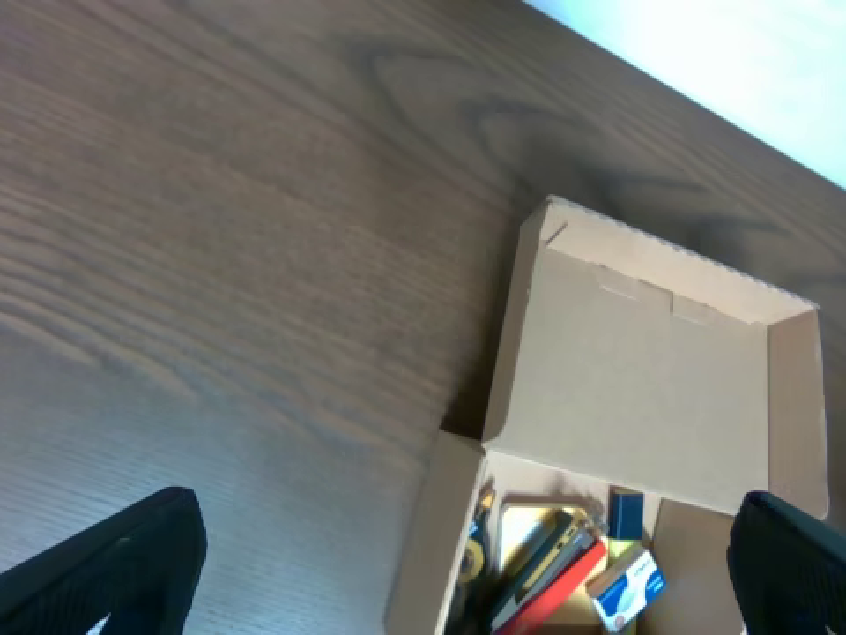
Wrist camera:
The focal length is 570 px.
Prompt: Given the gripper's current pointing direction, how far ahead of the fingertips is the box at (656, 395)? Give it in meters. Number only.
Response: 0.219

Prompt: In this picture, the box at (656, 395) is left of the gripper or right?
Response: right

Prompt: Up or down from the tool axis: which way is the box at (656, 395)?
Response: down

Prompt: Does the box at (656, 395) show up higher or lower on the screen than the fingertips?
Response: higher

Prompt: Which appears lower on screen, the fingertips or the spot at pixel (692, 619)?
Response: the spot at pixel (692, 619)

